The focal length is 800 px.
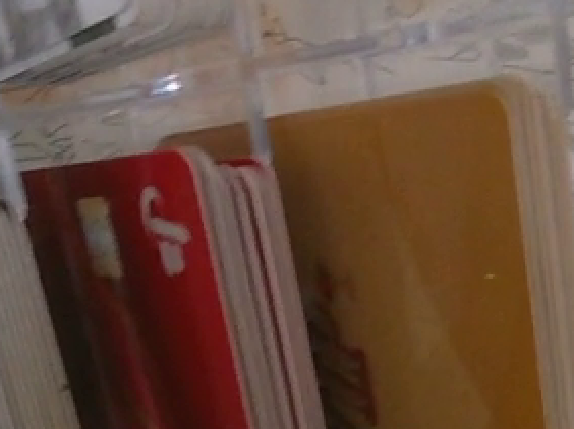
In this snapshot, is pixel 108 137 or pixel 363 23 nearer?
pixel 108 137

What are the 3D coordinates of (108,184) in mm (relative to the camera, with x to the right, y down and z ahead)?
(-23, -4, 103)

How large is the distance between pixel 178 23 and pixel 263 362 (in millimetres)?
38

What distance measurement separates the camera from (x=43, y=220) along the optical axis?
0.124 metres

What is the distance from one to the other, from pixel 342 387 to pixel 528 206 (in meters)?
0.039

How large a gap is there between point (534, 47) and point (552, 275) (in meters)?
0.136

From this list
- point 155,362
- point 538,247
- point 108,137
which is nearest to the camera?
point 538,247

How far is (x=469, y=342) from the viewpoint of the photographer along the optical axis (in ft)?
0.290

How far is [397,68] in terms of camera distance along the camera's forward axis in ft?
0.612

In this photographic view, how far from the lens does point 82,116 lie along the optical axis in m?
0.155

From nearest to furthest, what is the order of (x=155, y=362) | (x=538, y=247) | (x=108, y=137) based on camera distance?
(x=538, y=247) < (x=155, y=362) < (x=108, y=137)

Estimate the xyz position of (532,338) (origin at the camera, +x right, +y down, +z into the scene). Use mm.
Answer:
(26, 13, 82)

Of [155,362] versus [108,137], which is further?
[108,137]

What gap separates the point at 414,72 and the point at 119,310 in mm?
106

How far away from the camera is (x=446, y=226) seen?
0.289 ft

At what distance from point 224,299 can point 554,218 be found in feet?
0.119

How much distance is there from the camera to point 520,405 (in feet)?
0.277

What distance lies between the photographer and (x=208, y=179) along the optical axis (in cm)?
8.8

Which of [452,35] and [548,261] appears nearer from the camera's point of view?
[548,261]

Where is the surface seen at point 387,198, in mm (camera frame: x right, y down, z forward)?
(12, -2, 94)

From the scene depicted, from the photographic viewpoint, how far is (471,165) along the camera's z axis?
0.277 ft

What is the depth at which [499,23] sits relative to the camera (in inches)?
7.84

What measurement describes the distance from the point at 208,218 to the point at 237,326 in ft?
0.041
